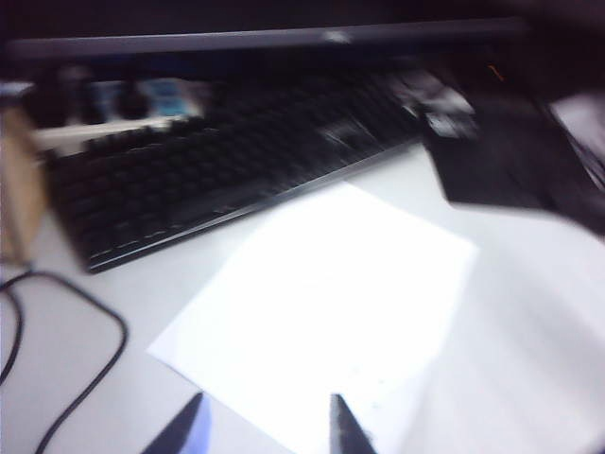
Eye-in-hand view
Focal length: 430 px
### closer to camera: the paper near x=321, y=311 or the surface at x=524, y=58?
The paper near x=321, y=311.

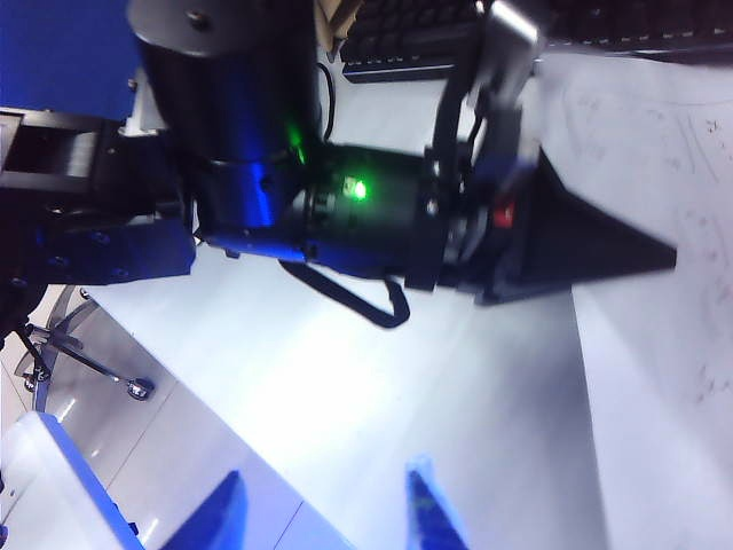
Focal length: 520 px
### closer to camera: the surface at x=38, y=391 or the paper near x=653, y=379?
The paper near x=653, y=379.

